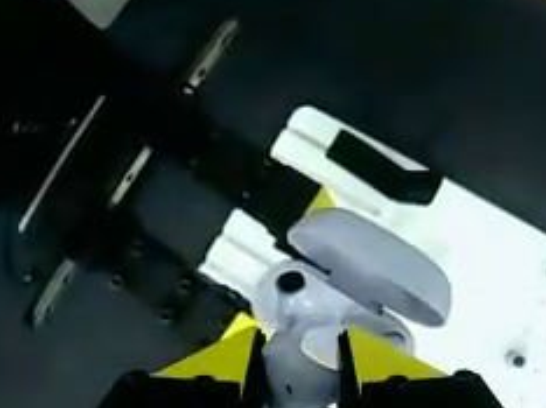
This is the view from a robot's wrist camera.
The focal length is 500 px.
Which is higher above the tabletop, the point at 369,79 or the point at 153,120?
It's the point at 153,120.
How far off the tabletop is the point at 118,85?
It's 0.167 m up.
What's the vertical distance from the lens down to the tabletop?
The camera is at 0.307 m.
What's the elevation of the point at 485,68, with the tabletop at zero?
It's 0.000 m up.
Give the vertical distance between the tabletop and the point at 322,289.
It's 0.166 m up.
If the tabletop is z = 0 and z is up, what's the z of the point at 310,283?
It's 0.166 m up.
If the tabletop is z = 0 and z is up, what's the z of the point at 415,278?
It's 0.176 m up.
